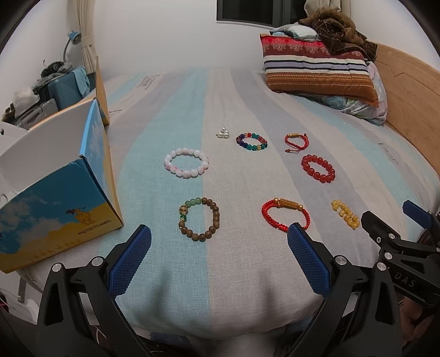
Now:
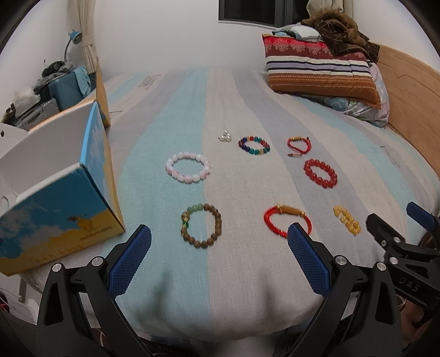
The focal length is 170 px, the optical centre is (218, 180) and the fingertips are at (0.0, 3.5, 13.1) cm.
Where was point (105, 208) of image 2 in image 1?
[104, 201]
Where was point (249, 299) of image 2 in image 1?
[249, 297]
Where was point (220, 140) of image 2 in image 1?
[218, 137]
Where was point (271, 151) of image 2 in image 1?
[269, 147]
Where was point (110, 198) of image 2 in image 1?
[109, 193]
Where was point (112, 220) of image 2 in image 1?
[110, 213]
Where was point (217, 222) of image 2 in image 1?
[215, 215]
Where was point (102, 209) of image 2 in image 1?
[101, 203]
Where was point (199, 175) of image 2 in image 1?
[197, 170]
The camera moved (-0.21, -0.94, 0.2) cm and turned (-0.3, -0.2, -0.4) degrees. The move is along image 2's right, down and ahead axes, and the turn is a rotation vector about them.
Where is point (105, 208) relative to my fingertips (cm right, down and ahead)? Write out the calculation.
Match in image 1: (104, 201)
Lens distortion: too large to triangulate
Estimated depth: about 15.4 cm
Right of the camera: about -12.4 cm
Down from the camera: about 3.1 cm
Offset = (right, down, depth) - fingertips = (-12.4, 3.1, 15.4) - (0.0, 3.5, 13.1) = (-12.4, -0.4, 2.3) cm
Between the fingers? no
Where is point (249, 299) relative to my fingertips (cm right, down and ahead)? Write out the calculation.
Match in image 1: (249, 297)
Lens distortion: too large to triangulate
Estimated depth: about 14.3 cm
Right of the camera: about 3.2 cm
Down from the camera: about 12.5 cm
Offset = (right, down, depth) - fingertips = (3.2, 12.5, 14.3) - (0.0, 3.5, 13.1) = (3.2, 9.0, 1.2) cm
Between the fingers? no
